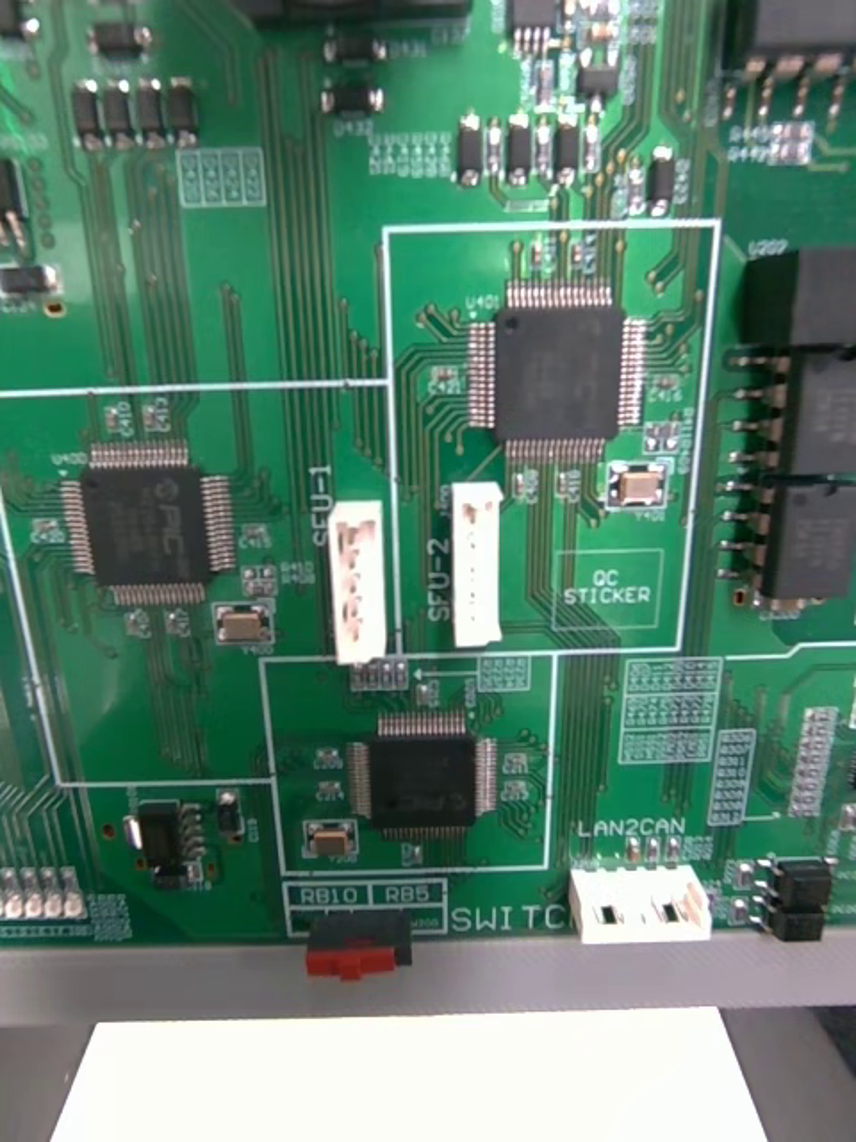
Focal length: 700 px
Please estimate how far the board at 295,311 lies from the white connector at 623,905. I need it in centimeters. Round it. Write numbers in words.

six centimetres

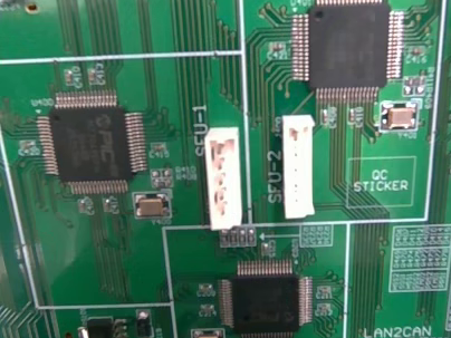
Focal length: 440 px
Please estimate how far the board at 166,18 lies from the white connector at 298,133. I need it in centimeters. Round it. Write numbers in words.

two centimetres

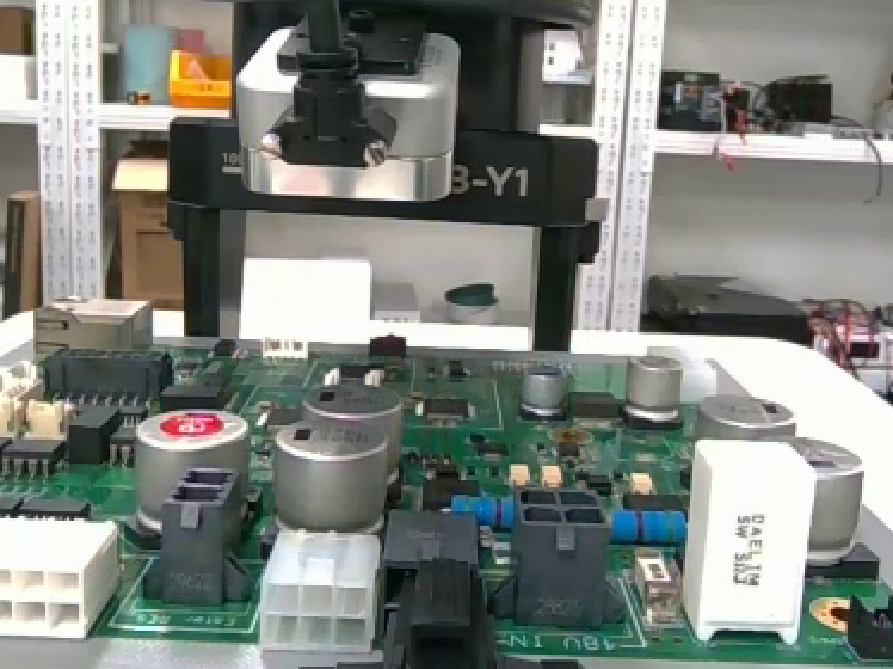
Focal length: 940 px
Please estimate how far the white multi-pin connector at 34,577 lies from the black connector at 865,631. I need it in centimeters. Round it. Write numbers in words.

twelve centimetres

